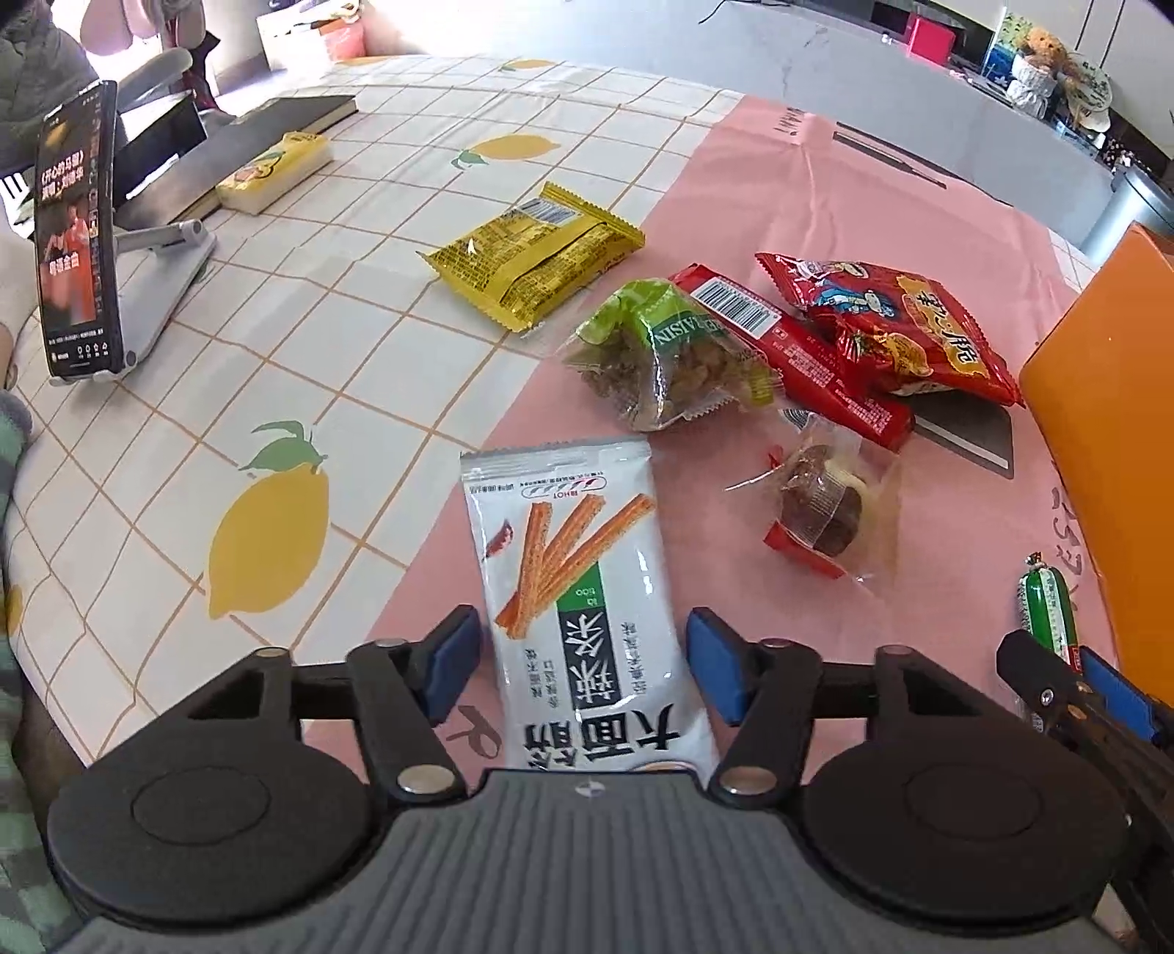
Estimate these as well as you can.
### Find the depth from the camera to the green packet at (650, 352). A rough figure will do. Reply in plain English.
The camera is separated from the green packet at (650, 352) by 166 millimeters.

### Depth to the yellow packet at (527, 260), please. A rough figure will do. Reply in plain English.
Along the camera's viewing axis, the yellow packet at (527, 260) is 222 millimeters out.

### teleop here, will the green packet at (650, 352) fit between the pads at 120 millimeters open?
Yes

